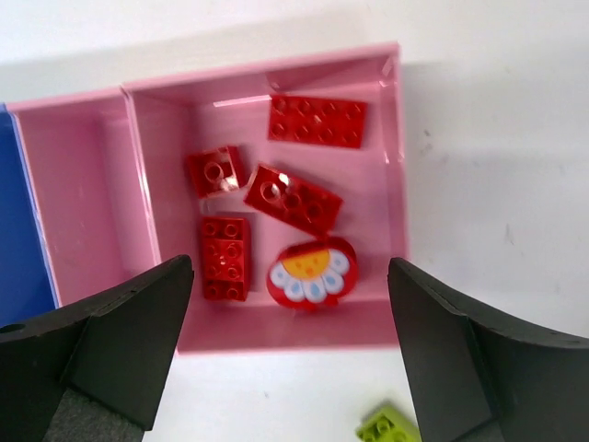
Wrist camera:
1. Tell me whether the red lego seen at (326, 122) is left or right of the wider pink bin seen at (120, 207) in the image.
right
2. Is advancing the gripper 5.8 centimeters too little to take its fingertips up to the wider pink bin seen at (120, 207)?
yes
3. would the gripper's fingertips end up beyond the red lego seen at (326, 122) after going 18 centimeters forward?
yes
